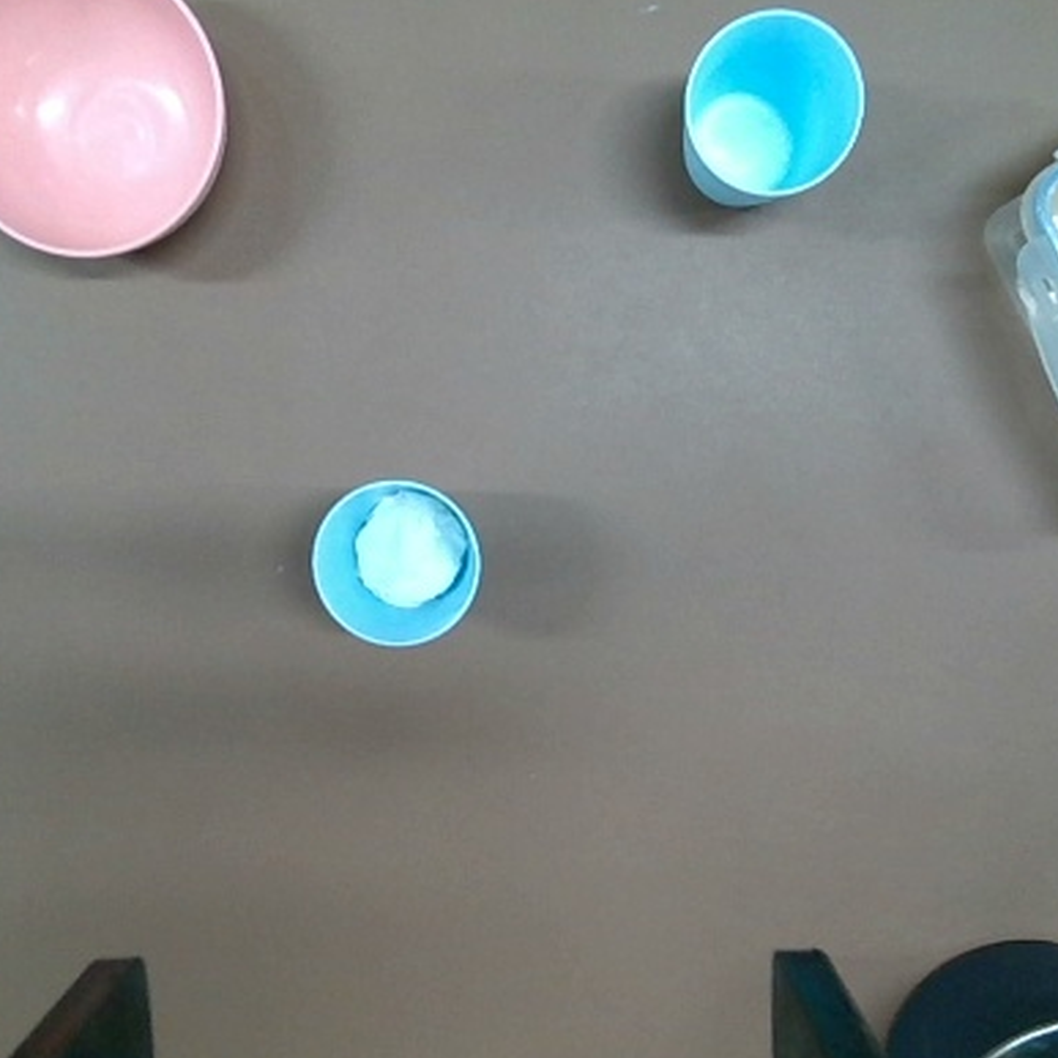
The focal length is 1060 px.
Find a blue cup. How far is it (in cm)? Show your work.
Location: (775, 86)
Edges: (775, 9), (775, 198)
Size in the image = 198 - 9 = 189 px
True size ≈ 9.1 cm
Depth = focal length · true size / size in the image = 1060 · 9.1 / 189 = 51.0 cm
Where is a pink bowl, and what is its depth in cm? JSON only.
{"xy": [75, 72], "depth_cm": 51.2}
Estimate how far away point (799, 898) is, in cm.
59.2
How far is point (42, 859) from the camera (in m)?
0.59
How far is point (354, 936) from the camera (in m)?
0.60
